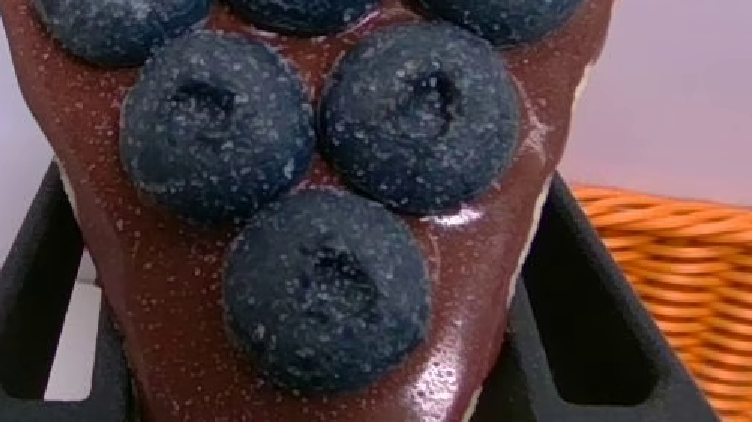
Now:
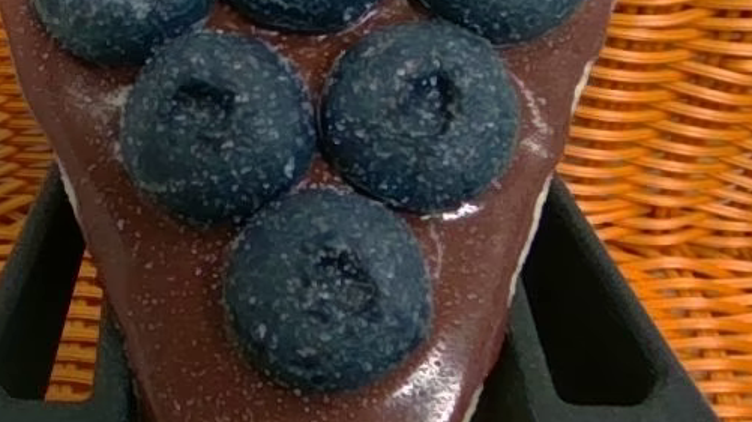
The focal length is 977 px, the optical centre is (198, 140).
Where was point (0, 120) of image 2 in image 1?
hidden
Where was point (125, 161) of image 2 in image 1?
on the gripper
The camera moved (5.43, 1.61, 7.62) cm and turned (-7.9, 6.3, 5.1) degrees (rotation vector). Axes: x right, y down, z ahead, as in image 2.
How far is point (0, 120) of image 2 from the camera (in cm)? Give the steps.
Match in image 1: hidden, so can't triangulate
Estimated depth ~ 24.9 cm
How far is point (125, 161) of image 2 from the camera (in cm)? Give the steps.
Match in image 1: it moves with the camera, so can't triangulate
Estimated depth ~ 7.6 cm
